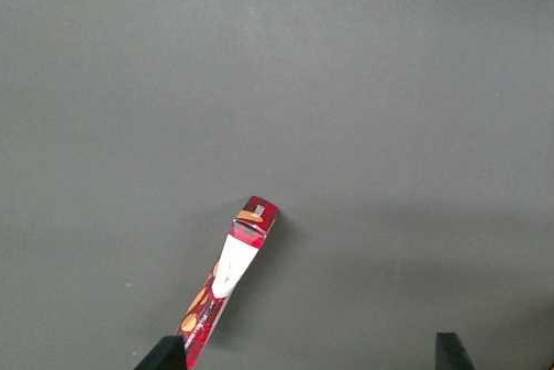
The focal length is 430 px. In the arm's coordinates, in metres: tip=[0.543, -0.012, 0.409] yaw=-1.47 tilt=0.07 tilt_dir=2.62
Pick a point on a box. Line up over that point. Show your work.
Box: at (228, 279)
Where the gripper would land: (341, 171)
Gap right in the picture: about -0.127 m
Gap up in the picture: about -0.107 m
Picture right, in the arm's axes = (cos(yaw), sin(yaw)) = (cos(-1.47), sin(-1.47)) = (0.101, -0.995)
Picture up, in the arm's axes = (-sin(yaw), cos(yaw)) = (0.995, 0.101)
Move = gap right * picture right + gap up * picture up = -0.127 * (0.101, -0.995) + (-0.107) * (0.995, 0.101) = (-0.119, 0.116) m
Target = tip + move = (0.543, -0.012) + (-0.119, 0.116) = (0.424, 0.104) m
Length of the move = sqrt((-0.119)^2 + 0.116^2) = 0.166 m
Already lined up (within 0.02 m)? 0.166 >= 0.02, so no
